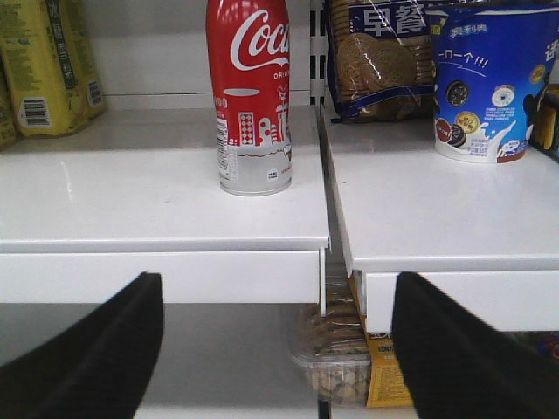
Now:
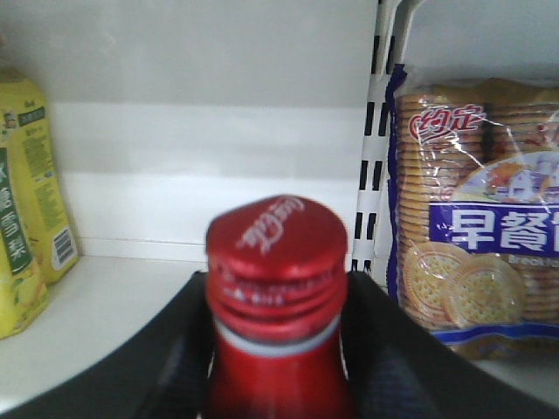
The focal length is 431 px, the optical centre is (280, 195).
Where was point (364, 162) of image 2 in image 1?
[312, 12]
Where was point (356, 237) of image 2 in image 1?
[312, 78]
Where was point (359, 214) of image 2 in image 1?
[312, 57]
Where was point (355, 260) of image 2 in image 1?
[312, 97]
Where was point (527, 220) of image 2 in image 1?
[411, 10]
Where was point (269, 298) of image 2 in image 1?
moved
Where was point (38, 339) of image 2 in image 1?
[87, 135]
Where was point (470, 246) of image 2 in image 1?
[376, 34]
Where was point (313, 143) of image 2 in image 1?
out of view
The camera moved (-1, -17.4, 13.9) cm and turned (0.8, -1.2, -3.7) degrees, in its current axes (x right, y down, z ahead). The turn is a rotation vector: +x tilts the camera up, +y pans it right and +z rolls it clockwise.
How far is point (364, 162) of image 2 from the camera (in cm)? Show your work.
Match in image 1: (312, 12)
Lens distortion: small
Corrected for the turn = (312, 12) rotated by (-0.8, 1.2, 3.7) degrees = (332, 21)
Shift in y = 21 - 162 = -141 px
Pixels from centre = 21 - 195 = -174 px
Depth = (focal length · move down - pixels from centre · move ahead) / shift = (431 · (-17.4) - (-174) · 13.9) / (-141) = (-7499.4 - (-2418.6)) / (-141) = -5080.8 / (-141) = 36.0 cm
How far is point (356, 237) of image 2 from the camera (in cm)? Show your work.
Match in image 1: (312, 78)
Lens distortion: small
Corrected for the turn = (312, 78) rotated by (-0.8, 1.2, 3.7) degrees = (328, 87)
Shift in y = 87 - 237 = -150 px
Pixels from centre = 87 - 195 = -108 px
Depth = (focal length · move down - pixels from centre · move ahead) / shift = (431 · (-17.4) - (-108) · 13.9) / (-150) = (-7499.4 - (-1501.2)) / (-150) = -5998.2 / (-150) = 40.0 cm
